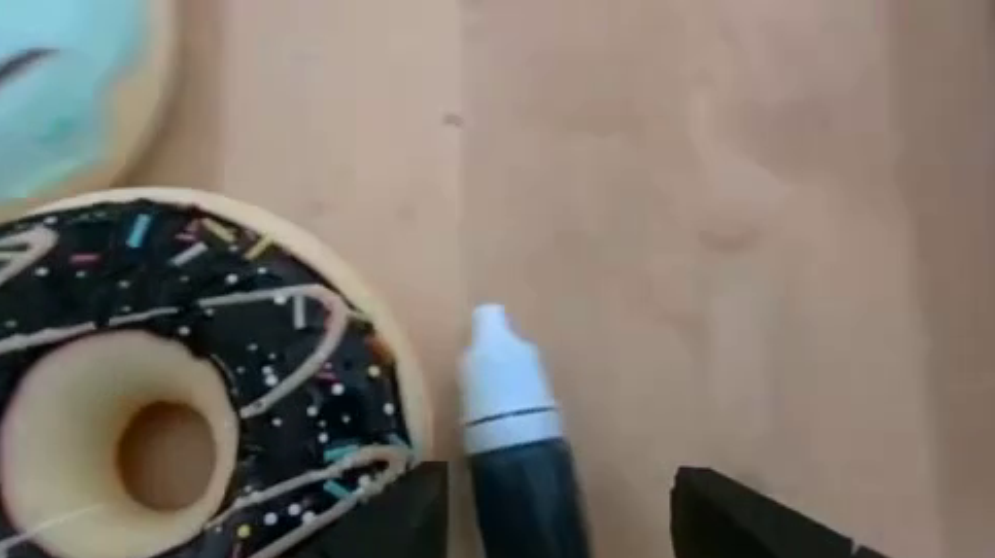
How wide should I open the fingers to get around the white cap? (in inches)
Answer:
0.6 inches
